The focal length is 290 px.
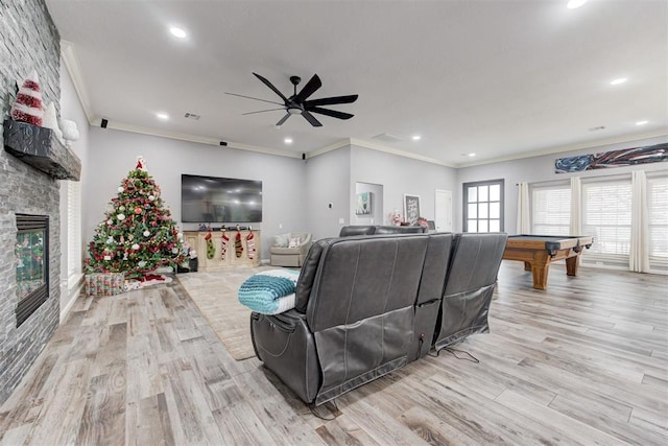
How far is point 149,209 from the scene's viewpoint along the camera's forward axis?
4695 millimetres

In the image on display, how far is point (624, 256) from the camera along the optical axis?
6059 millimetres

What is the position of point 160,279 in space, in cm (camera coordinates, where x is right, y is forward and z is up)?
(-283, 479, -92)

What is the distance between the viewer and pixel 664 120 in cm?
498

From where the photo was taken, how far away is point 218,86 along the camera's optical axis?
379 cm

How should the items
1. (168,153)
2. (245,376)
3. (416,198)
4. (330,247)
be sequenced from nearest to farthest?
(330,247) < (245,376) < (168,153) < (416,198)

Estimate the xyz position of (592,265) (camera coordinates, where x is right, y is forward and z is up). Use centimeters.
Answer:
(567, 646, -94)

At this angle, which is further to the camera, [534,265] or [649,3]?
[534,265]

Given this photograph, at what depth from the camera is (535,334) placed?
2.66 m

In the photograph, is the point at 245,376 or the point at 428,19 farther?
the point at 428,19

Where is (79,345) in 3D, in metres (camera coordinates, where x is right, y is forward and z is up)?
(-2.08, 2.40, -1.00)

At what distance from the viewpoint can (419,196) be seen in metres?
7.59

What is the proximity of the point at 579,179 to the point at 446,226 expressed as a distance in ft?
10.2

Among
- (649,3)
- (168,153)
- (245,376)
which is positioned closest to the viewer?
(245,376)

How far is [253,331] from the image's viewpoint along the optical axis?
204 cm

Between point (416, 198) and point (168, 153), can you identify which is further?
point (416, 198)

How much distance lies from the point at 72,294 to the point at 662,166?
9.74 meters

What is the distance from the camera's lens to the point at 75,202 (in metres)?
4.11

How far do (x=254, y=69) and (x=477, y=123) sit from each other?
3.91 m

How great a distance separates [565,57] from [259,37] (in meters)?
3.17

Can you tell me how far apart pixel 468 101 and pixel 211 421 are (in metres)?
4.68

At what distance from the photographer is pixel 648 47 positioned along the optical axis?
9.54ft

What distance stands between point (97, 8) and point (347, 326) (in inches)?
128
